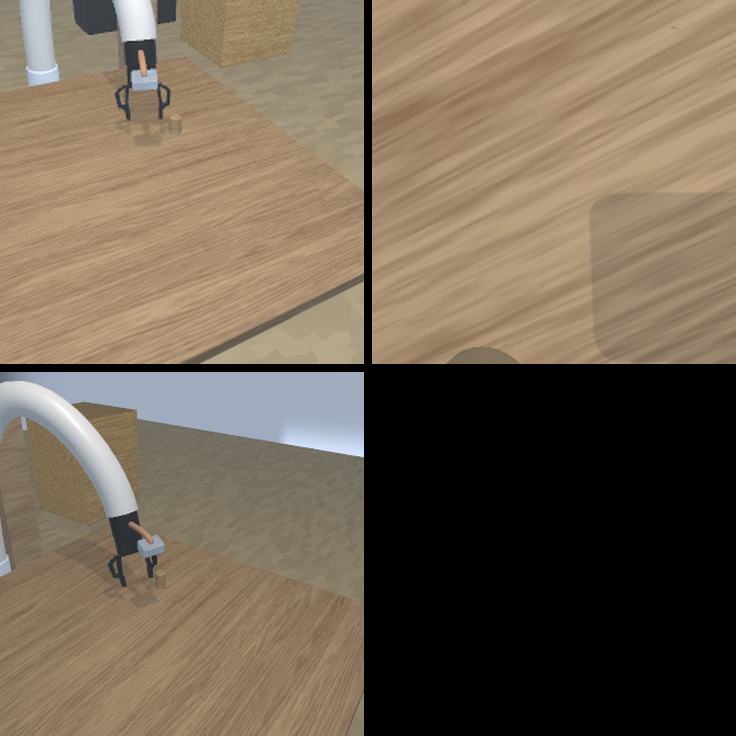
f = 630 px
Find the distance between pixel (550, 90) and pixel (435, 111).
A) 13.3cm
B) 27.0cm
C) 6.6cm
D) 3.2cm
D
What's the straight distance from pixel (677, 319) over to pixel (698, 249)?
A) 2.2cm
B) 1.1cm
A
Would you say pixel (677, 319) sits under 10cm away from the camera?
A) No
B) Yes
A
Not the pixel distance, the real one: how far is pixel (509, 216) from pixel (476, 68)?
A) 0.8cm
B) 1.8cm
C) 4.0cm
C
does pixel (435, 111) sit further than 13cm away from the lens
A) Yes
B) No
A
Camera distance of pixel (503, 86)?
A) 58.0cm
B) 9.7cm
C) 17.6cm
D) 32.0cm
C
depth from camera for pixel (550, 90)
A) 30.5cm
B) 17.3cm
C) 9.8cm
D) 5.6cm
B
